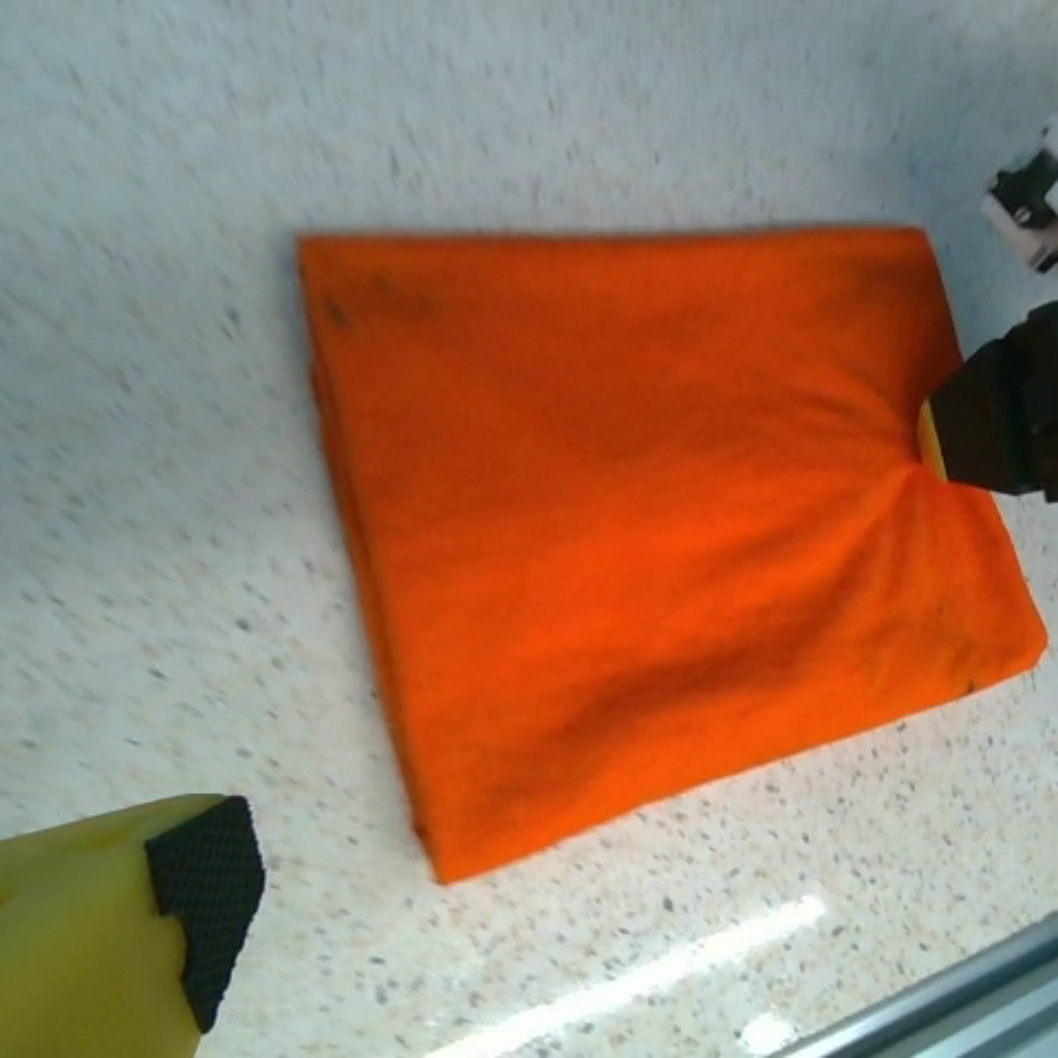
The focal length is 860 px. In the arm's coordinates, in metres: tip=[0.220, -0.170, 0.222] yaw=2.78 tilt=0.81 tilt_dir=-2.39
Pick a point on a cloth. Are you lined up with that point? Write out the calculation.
Cloth: pixel (662, 556)
Going straight down, the gripper lands at: (406, 767)
Offset right in the picture ~ 0.087 m
Offset up in the picture ~ 0.076 m
Picture right, in the arm's axes = (cos(yaw), sin(yaw)) = (cos(2.78), sin(2.78)) = (-0.935, 0.354)
Picture up, in the arm's axes = (-sin(yaw), cos(yaw)) = (-0.354, -0.935)
Move = offset right * picture right + offset up * picture up = 0.087 * (-0.935, 0.354) + 0.076 * (-0.354, -0.935) = (-0.108, -0.040) m
Target = tip + move = (0.220, -0.170) + (-0.108, -0.040) = (0.112, -0.210) m
Length of the move = sqrt((-0.108)**2 + (-0.040)**2) = 0.115 m
Lined up (within 0.02 m)? 0.115 >= 0.02, so no
